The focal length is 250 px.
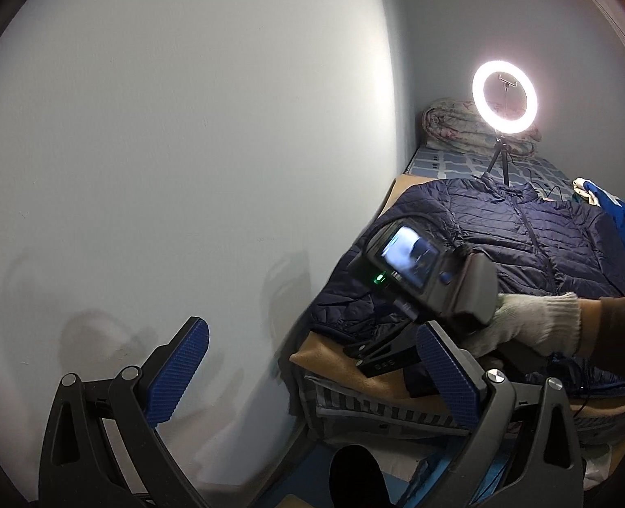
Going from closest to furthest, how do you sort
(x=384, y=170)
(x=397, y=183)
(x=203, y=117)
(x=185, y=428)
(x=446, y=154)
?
(x=203, y=117) < (x=185, y=428) < (x=384, y=170) < (x=397, y=183) < (x=446, y=154)

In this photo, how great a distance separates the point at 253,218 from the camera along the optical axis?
238 mm

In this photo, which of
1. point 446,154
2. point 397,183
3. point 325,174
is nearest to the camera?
point 325,174

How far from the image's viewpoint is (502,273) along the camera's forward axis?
0.34 metres

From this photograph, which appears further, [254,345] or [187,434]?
[254,345]

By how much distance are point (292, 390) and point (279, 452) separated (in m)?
0.17

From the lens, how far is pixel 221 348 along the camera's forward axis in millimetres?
225

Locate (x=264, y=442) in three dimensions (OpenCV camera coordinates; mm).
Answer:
(-79, 314, 326)

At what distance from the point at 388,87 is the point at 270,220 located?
2.087 feet

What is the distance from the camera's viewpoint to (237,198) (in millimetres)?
213

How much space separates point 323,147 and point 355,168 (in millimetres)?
137

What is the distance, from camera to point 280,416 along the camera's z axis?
14.11 inches

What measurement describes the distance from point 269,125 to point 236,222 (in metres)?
0.10

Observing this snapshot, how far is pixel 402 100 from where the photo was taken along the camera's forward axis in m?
0.80

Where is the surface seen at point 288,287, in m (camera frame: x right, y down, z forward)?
(-0.031, 0.042, 0.320)

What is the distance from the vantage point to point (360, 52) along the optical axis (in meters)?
0.39

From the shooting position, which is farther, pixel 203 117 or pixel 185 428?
pixel 185 428

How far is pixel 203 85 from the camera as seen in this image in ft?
0.48

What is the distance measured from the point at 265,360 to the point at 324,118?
340mm

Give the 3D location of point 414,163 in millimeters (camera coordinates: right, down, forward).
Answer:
(464, -410, 1023)

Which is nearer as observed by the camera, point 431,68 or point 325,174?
point 325,174

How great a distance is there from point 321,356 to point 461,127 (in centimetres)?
138.2

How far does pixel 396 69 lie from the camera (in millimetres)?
691
